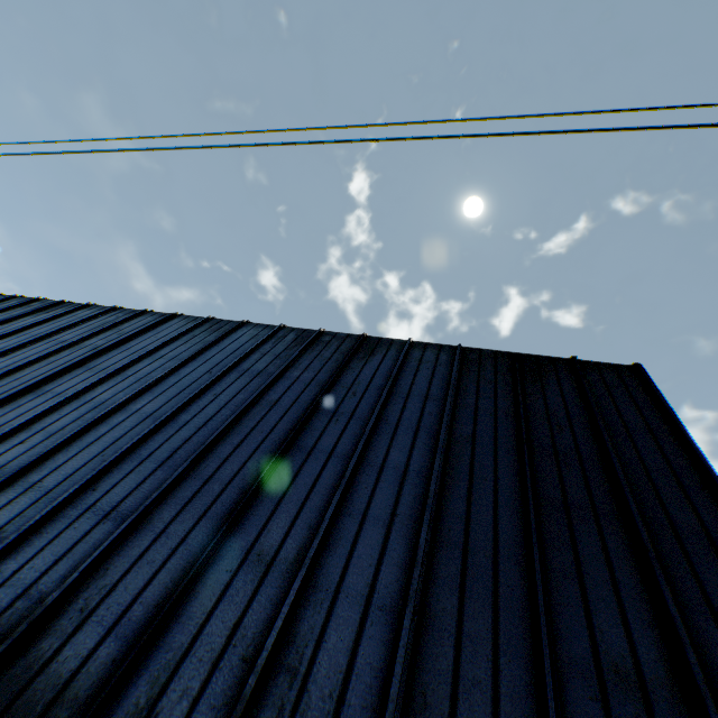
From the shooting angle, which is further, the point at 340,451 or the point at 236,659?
the point at 340,451

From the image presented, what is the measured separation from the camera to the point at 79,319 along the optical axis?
13.2 m

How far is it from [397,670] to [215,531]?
3117mm

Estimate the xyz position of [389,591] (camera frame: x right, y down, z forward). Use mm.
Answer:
(394, 2974, 4586)

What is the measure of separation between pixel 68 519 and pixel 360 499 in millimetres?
4622

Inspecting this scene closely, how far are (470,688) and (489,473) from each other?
3073 millimetres

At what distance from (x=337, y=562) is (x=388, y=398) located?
3930mm

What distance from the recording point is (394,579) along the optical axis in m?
4.72

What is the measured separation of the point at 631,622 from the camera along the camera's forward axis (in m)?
4.21

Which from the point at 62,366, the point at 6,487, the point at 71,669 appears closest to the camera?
the point at 71,669

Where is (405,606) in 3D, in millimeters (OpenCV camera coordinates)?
(575, 3055, 4434)

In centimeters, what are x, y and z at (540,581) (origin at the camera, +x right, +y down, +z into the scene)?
(234, 288, 464)

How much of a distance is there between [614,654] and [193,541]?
544 centimetres

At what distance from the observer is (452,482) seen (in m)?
6.07

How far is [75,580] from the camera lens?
4.76 m

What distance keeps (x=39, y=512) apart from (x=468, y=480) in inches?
278

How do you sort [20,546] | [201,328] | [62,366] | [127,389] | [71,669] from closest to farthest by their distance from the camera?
[71,669]
[20,546]
[127,389]
[62,366]
[201,328]

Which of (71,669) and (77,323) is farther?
(77,323)

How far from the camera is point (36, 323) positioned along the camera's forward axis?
41.8 feet

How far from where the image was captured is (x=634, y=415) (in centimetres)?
745

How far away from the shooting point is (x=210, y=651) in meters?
4.09

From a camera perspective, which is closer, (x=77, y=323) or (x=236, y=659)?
(x=236, y=659)

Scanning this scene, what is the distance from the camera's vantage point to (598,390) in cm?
825
